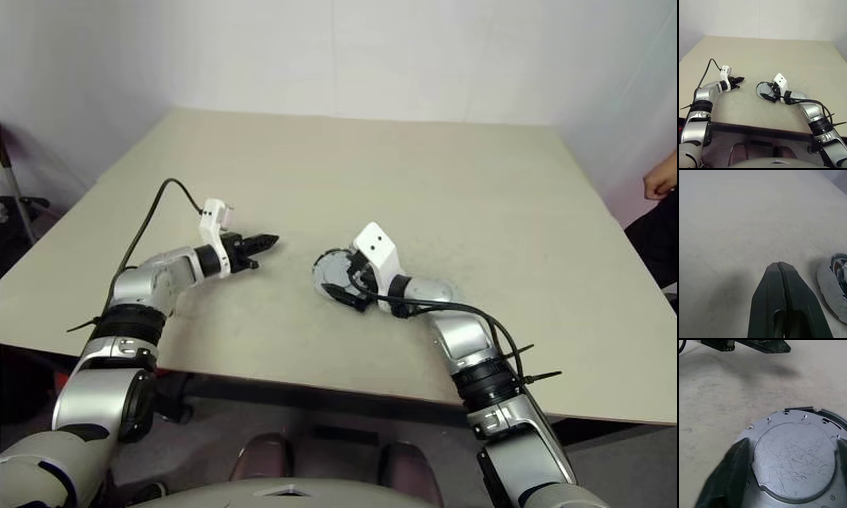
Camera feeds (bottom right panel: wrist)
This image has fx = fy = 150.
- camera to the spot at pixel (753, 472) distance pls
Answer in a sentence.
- In this image, the depth of the spot at pixel (753, 472) is roughly 9.4 cm.
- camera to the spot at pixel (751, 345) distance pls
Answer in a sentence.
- In this image, the depth of the spot at pixel (751, 345) is roughly 16.2 cm.
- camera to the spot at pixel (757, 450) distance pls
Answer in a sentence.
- In this image, the depth of the spot at pixel (757, 450) is roughly 10.2 cm.
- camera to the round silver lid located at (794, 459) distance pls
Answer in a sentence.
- In this image, the depth of the round silver lid located at (794, 459) is roughly 9.5 cm.
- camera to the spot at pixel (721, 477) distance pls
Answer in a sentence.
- In this image, the depth of the spot at pixel (721, 477) is roughly 7.0 cm.
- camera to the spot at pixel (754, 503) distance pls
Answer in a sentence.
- In this image, the depth of the spot at pixel (754, 503) is roughly 8.4 cm.
